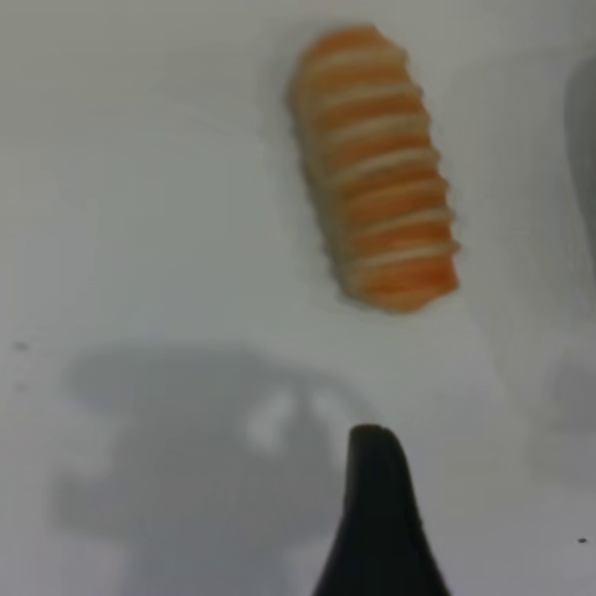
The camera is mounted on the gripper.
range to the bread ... 0.366 m
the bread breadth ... 0.068 m
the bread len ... 0.148 m
